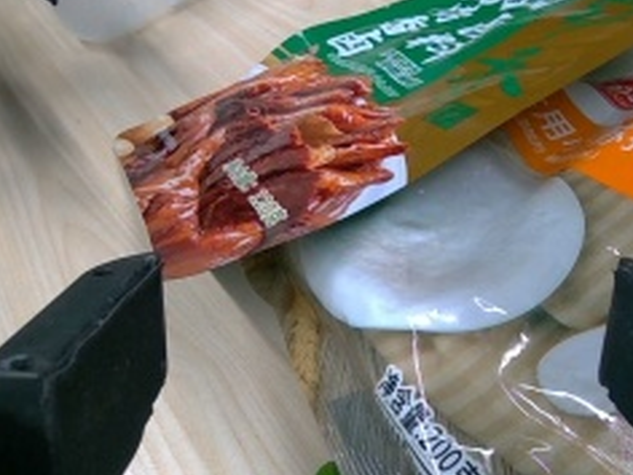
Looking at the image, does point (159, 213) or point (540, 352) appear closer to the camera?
point (540, 352)

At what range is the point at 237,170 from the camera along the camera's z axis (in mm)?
199

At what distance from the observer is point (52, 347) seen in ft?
0.217

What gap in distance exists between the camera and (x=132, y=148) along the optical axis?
270mm

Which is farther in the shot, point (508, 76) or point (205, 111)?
point (205, 111)

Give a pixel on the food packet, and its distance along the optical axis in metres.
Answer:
[390, 92], 0.223 metres

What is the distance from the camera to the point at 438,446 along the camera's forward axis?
124mm

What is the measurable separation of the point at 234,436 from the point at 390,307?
0.071 m

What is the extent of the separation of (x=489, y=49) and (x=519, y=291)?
0.119m

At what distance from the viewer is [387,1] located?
316 millimetres

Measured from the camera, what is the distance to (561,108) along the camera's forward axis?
0.213m

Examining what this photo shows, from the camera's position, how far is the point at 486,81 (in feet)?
0.651

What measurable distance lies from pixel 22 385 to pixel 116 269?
0.097ft

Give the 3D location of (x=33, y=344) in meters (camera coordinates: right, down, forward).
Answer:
(-0.032, 0.012, 0.067)

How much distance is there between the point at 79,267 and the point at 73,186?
4.9 cm

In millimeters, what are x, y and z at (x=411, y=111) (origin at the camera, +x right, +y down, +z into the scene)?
(33, -43, 199)

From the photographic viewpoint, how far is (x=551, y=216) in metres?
0.160

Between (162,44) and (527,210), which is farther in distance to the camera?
(162,44)
